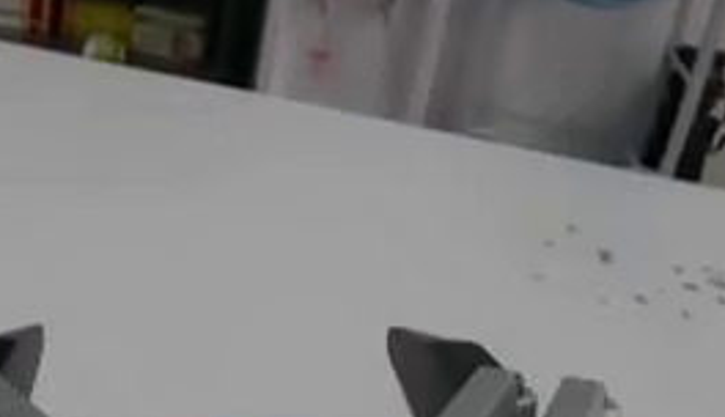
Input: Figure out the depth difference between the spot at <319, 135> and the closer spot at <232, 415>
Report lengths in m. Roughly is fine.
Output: 0.3 metres
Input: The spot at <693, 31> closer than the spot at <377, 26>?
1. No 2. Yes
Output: 1. No
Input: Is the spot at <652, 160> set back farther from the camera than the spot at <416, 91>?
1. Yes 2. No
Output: 1. Yes
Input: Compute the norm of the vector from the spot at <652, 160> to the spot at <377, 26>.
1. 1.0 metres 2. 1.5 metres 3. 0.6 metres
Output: 3. 0.6 metres
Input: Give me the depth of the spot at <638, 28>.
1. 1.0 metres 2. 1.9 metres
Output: 2. 1.9 metres
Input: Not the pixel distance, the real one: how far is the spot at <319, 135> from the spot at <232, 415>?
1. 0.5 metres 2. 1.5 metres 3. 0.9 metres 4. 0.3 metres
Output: 4. 0.3 metres
